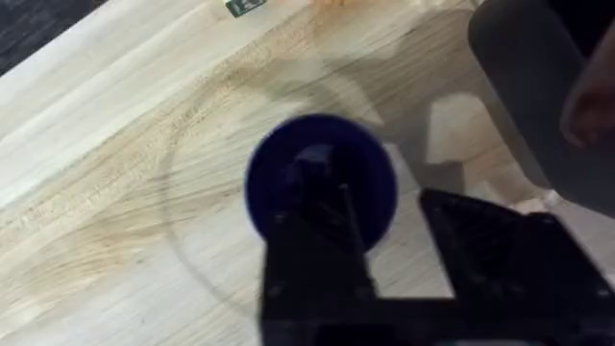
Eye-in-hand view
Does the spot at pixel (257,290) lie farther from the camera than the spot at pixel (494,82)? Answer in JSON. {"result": true}
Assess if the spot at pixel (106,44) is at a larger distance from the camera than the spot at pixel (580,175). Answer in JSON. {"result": true}
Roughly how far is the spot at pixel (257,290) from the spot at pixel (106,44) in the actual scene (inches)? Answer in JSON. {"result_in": 9.0}
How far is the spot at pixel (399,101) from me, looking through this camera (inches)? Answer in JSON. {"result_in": 10.4}
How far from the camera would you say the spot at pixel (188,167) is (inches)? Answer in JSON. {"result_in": 10.9}
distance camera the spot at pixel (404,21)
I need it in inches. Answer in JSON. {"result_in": 10.3}
